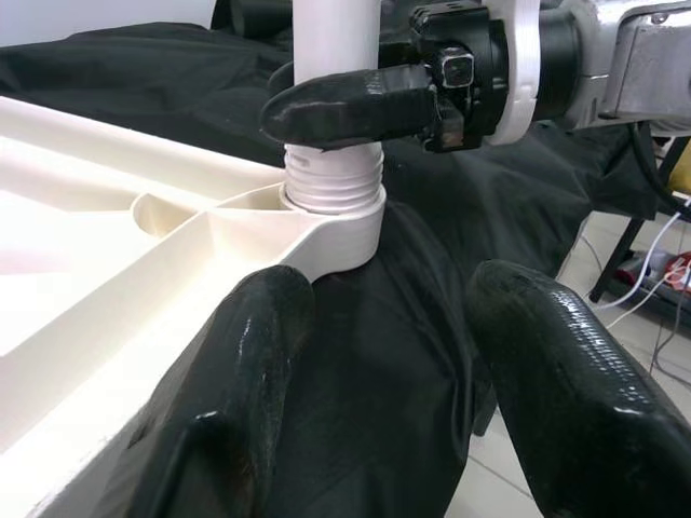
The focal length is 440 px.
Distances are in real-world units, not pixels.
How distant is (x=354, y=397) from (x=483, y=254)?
12.6 centimetres

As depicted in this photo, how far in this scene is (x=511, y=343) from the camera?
3.01 inches

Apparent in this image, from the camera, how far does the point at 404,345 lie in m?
0.200

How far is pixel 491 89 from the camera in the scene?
0.582ft

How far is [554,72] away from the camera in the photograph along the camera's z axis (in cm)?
17.9

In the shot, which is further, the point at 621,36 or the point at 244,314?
the point at 621,36

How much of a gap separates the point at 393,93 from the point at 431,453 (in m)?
0.139

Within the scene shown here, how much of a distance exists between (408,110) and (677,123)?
0.121m

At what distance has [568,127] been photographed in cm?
20.1

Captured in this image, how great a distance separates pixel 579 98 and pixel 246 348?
189 millimetres

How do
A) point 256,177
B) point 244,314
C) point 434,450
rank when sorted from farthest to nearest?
point 256,177 > point 434,450 > point 244,314

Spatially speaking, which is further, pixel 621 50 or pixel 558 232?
pixel 558 232

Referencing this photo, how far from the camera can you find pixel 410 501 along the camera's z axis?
14.9 cm

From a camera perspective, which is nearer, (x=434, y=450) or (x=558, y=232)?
(x=434, y=450)

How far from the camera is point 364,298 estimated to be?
0.716ft

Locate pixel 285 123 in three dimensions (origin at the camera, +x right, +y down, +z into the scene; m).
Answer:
(-0.025, -0.055, 0.173)

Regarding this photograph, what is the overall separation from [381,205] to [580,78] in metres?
0.104

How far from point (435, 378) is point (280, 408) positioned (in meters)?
0.127

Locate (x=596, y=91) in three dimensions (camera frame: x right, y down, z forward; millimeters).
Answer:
(107, -73, 183)

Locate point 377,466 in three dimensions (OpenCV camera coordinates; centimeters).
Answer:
(1.1, 7.5, 15.6)

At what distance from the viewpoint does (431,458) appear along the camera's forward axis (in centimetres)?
16.2

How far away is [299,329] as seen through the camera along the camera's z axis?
0.089 m

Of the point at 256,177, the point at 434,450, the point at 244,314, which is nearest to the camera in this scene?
the point at 244,314
